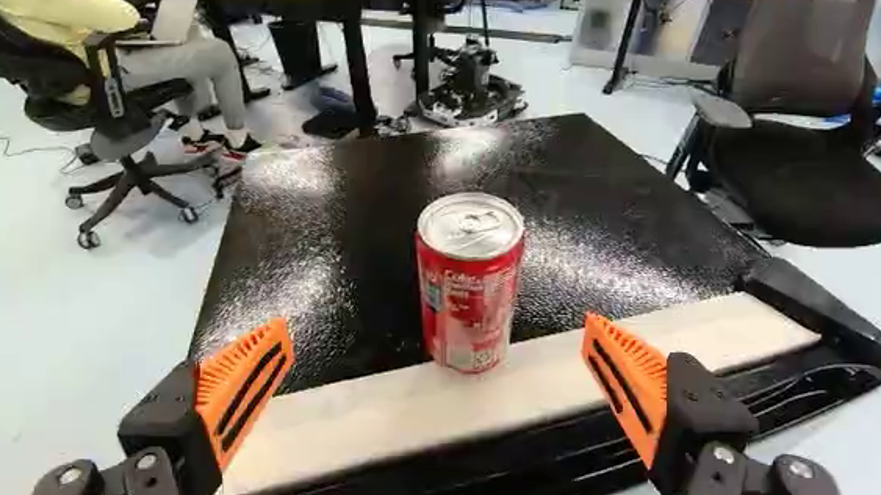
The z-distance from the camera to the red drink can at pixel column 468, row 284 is 18.3 cm.
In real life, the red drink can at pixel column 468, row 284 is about 11.1 cm long.
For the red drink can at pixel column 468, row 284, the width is 5.2 cm.
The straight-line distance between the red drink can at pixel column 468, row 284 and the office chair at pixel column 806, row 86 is 149.4 cm.
